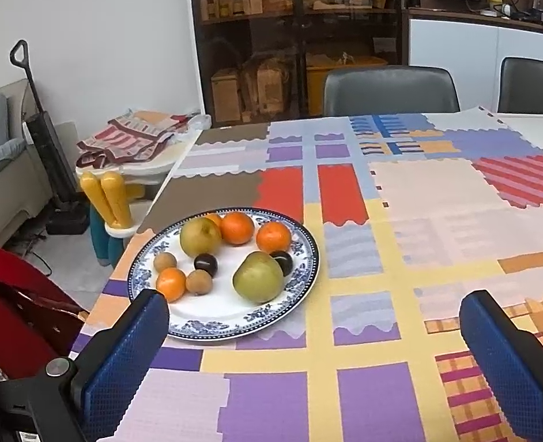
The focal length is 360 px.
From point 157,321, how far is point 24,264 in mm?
486

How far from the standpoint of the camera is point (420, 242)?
0.402m

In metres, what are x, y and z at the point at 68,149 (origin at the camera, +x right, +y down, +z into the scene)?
(-1.272, -0.410, 1.907)

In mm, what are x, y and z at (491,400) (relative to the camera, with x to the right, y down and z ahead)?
(173, 153, 221)

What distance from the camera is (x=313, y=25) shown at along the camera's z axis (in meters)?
1.264

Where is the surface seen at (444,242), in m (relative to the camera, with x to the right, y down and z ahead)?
(0.209, 0.029, 0.396)

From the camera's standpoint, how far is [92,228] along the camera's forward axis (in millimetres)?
1511

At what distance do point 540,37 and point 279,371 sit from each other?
1.616m

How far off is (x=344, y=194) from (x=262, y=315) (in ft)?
0.839

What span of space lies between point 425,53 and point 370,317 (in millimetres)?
1207

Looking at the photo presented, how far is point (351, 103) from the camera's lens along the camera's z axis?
841 millimetres

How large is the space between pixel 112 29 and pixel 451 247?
1.851 metres

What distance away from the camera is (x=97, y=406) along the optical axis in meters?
0.069

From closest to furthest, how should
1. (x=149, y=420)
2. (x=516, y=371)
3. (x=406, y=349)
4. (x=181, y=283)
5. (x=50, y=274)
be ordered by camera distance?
1. (x=516, y=371)
2. (x=149, y=420)
3. (x=406, y=349)
4. (x=181, y=283)
5. (x=50, y=274)

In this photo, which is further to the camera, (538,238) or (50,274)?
(50,274)

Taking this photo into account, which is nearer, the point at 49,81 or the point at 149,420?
the point at 149,420

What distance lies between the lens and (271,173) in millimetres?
598

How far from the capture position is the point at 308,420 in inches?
9.69

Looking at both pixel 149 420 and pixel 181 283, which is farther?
pixel 181 283

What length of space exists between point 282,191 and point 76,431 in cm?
50.0

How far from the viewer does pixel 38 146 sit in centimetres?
164.5

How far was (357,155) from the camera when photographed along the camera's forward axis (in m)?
0.624

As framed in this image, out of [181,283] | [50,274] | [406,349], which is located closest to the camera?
[406,349]
